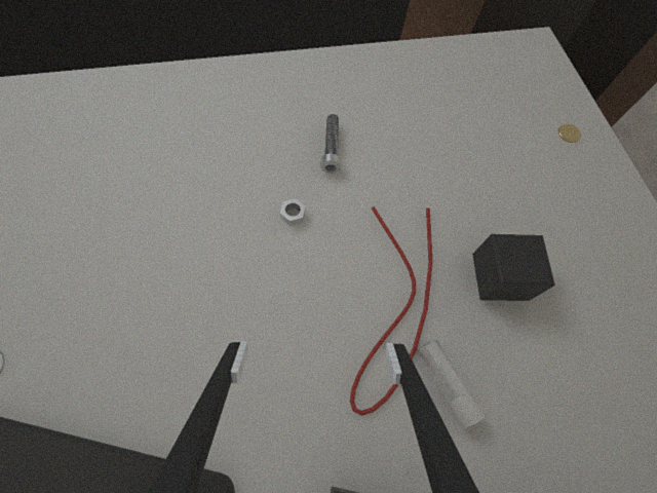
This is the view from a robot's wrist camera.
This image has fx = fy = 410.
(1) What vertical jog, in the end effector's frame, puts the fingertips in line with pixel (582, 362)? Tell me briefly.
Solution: Should be 7.7 cm down.
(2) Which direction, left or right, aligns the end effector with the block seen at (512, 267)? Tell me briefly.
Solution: It's right for the block seen at (512, 267).
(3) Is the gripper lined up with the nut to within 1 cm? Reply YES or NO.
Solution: NO
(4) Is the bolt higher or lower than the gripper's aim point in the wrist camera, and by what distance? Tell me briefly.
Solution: Roughly 5.1 cm up.
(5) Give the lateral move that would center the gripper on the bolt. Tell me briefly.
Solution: My estimate is 1.0 cm right.
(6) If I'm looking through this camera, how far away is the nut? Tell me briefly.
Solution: Depth: 29.3 cm.
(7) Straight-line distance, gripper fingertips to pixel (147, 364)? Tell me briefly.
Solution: 15.3 cm away.
